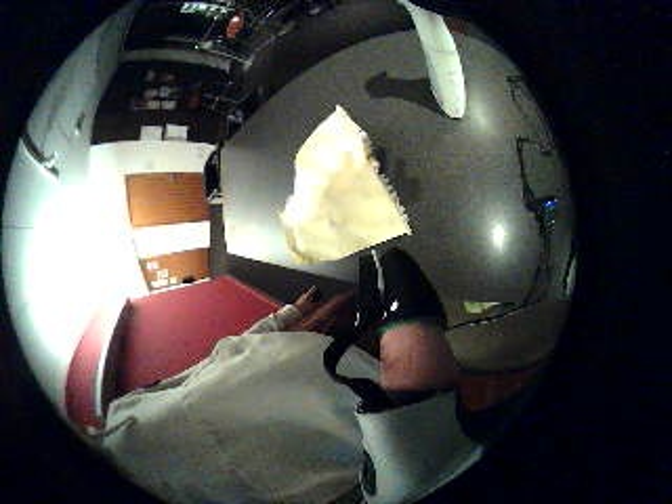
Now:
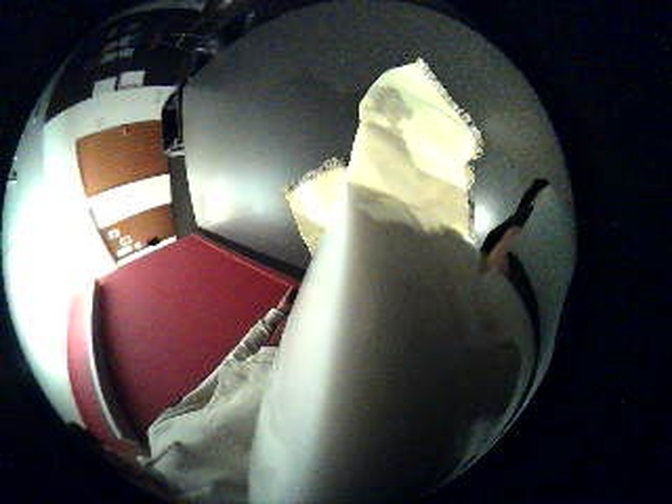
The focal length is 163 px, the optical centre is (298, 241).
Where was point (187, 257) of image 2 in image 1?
[218, 293]
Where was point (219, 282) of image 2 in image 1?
[242, 315]
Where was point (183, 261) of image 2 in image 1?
[213, 295]
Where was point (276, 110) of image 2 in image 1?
[273, 163]
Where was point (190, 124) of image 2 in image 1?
[226, 177]
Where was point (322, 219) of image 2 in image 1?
[296, 223]
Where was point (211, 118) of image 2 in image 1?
[239, 171]
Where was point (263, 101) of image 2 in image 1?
[266, 159]
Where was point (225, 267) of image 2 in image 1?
[250, 304]
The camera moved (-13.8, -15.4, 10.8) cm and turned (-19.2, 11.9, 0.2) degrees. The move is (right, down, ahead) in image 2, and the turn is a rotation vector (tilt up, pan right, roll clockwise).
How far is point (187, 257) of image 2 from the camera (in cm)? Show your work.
Same point in image 1: (218, 293)
Lens distortion: too large to triangulate
Depth by eye ≈ 185.2 cm
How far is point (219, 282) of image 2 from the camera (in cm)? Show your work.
Same point in image 1: (242, 315)
Lens distortion: too large to triangulate
Depth by eye ≈ 150.0 cm
